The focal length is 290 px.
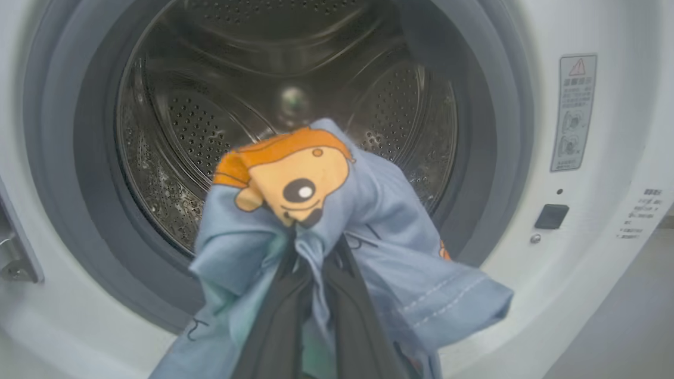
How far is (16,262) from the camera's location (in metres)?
0.18

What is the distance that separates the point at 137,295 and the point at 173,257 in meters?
0.05

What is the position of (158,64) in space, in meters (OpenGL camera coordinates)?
(-0.247, 0.173, -0.388)

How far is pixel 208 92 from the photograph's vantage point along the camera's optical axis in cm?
43.1

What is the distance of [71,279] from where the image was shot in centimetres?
19.4

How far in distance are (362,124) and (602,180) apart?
333mm

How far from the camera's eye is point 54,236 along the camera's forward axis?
0.18 m

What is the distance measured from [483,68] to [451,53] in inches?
0.88

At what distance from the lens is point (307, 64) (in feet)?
1.42

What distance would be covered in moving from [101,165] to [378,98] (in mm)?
390

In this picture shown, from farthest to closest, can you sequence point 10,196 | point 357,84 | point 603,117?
1. point 357,84
2. point 603,117
3. point 10,196

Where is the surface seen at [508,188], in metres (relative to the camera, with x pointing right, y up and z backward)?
(0.120, 0.001, -0.212)

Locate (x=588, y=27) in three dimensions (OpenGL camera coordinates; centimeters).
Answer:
(14.5, 9.3, -16.5)

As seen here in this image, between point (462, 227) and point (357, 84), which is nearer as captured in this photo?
point (462, 227)

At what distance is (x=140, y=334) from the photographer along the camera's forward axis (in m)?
0.23

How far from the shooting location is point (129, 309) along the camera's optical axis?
0.709 ft

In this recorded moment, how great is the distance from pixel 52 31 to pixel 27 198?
0.10 meters

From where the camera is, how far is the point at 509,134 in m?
0.19

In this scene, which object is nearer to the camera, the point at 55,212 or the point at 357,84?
the point at 55,212

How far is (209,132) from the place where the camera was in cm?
45.9

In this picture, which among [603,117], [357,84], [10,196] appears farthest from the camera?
[357,84]

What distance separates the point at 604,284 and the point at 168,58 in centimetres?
55.3
